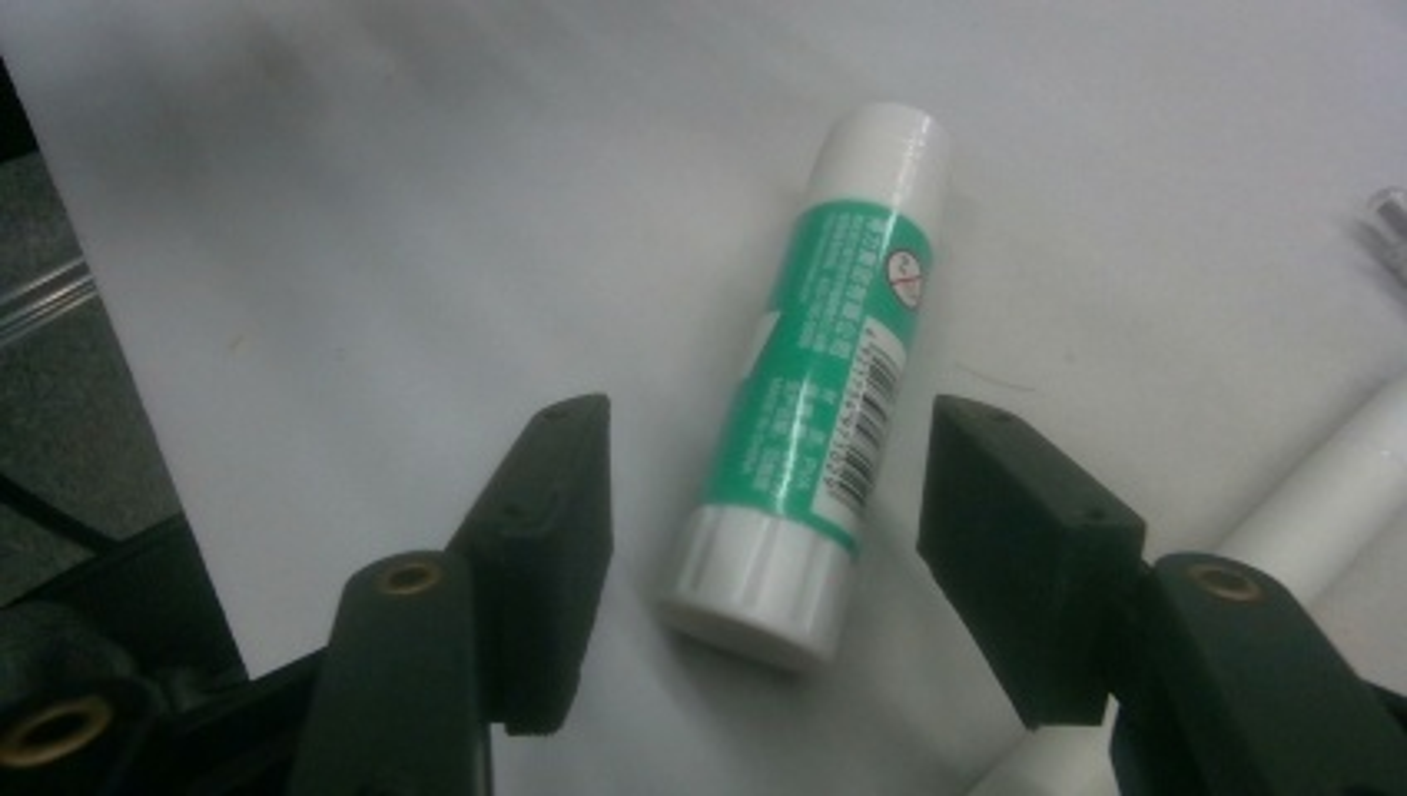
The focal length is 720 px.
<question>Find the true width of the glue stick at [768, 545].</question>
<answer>2 centimetres</answer>
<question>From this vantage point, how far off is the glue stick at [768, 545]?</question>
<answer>9 centimetres</answer>
